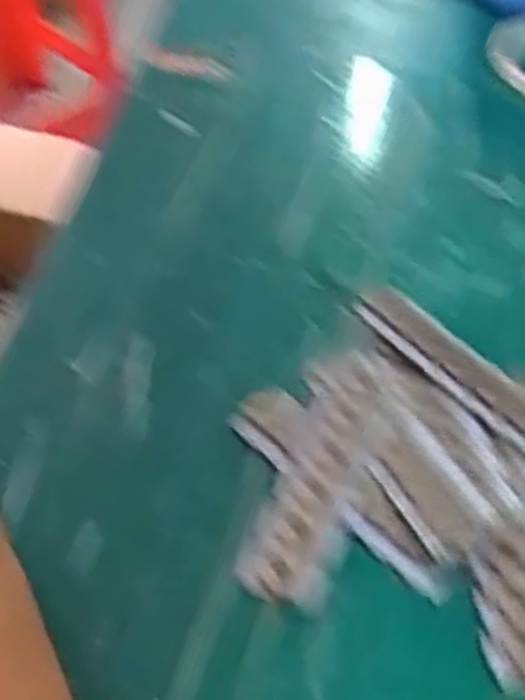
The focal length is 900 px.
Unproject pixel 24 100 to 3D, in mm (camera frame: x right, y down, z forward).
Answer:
(-499, -517, 1995)

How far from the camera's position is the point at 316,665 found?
0.30 m

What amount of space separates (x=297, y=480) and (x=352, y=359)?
70 millimetres

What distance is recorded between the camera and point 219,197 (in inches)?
19.35

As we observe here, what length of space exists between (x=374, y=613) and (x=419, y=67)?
15.88 inches

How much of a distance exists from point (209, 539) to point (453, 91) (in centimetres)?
36.8

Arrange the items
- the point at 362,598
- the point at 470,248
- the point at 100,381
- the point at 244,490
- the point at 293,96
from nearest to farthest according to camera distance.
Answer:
the point at 362,598
the point at 244,490
the point at 100,381
the point at 470,248
the point at 293,96

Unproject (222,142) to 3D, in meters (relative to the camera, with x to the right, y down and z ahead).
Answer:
(-0.022, -0.116, 0.531)

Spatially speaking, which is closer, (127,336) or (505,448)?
(505,448)

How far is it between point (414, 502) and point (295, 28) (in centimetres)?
38.6

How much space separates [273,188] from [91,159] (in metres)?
0.67

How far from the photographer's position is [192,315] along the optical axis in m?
0.42

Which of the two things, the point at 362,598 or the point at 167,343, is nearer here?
the point at 362,598

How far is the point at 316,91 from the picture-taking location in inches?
22.21

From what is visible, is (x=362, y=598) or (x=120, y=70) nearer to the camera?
(x=362, y=598)

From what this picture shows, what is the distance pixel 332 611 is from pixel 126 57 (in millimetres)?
1584

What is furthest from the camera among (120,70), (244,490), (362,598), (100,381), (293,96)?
(120,70)

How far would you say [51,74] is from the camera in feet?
6.26

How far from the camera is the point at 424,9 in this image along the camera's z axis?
64.2 cm

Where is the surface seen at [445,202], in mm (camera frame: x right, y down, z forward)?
(98, -77, 487)

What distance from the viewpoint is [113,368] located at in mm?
396

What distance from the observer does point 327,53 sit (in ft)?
1.90

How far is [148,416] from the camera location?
384 millimetres
